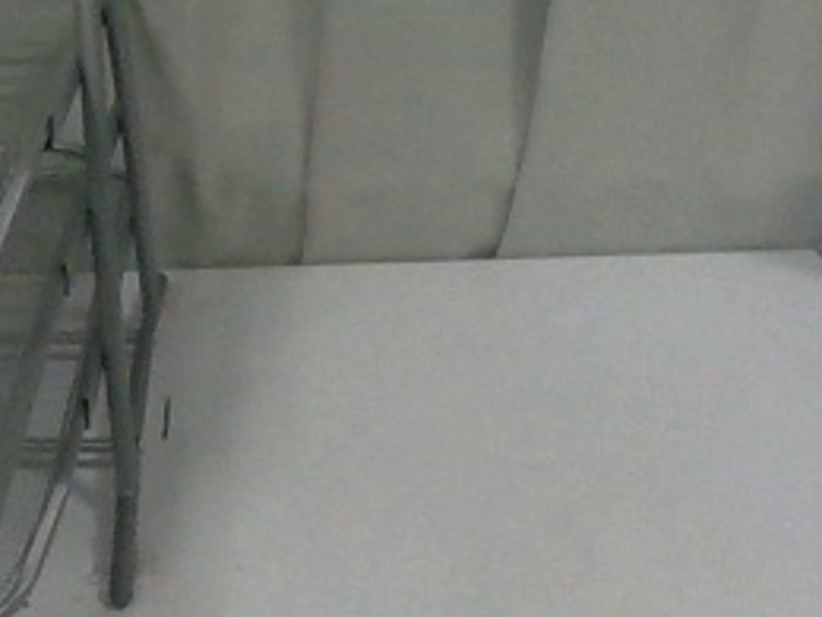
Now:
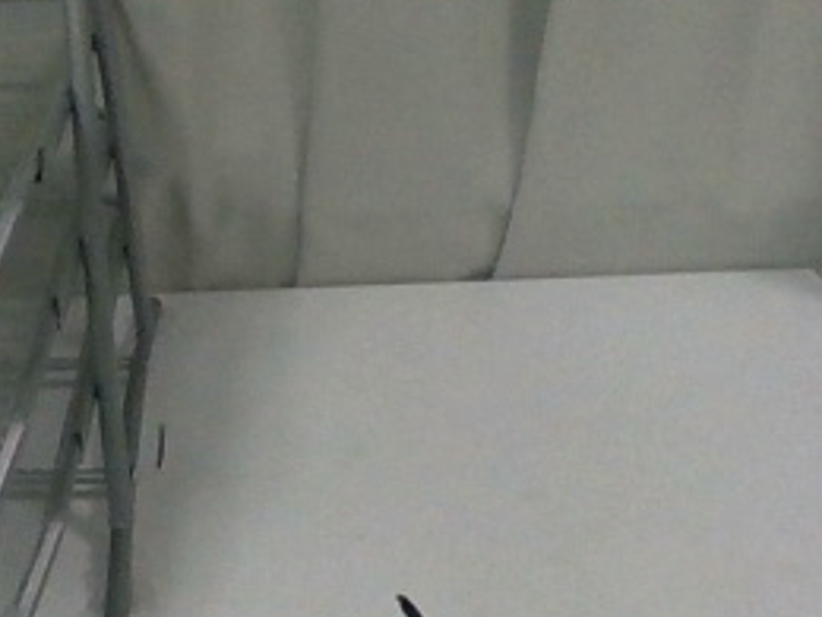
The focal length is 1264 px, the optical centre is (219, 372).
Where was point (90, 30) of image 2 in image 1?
[99, 3]
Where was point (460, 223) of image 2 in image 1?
[464, 202]
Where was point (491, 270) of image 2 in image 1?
[495, 249]
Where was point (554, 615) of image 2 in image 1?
[552, 582]
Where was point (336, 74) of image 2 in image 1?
[342, 51]
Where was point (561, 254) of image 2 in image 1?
[563, 233]
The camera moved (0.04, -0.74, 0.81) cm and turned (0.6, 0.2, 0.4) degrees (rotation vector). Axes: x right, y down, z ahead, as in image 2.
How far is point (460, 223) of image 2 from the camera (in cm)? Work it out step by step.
Match in image 1: (464, 202)
Lens distortion: small
With the camera's turn undone = (464, 202) rotated by (-0.6, -0.2, -0.4) degrees = (458, 214)
Shift in y = 214 - 223 = -9 px, too small to triangulate
Estimated depth ≈ 72.0 cm
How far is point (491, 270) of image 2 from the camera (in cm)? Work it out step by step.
Match in image 1: (495, 249)
Lens distortion: small
With the camera's turn undone = (495, 249) rotated by (-0.6, -0.2, -0.4) degrees = (489, 261)
Shift in y = 261 - 270 = -9 px, too small to triangulate
Estimated depth ≈ 73.8 cm
